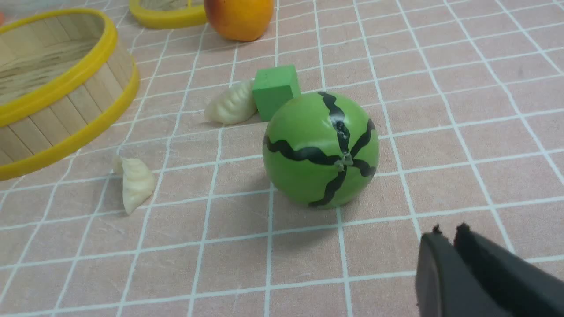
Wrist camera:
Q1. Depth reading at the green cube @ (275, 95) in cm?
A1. 35.5

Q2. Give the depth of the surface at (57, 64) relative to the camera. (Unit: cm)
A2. 48.6

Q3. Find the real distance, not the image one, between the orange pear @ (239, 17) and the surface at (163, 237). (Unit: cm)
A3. 27.4

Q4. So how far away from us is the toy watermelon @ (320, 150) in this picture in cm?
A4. 23.3

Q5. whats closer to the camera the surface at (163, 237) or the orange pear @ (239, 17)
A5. surface at (163, 237)

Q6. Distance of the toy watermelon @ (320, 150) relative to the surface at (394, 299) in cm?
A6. 9.7

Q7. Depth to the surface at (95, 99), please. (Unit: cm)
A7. 39.4

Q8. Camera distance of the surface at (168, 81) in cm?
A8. 46.0

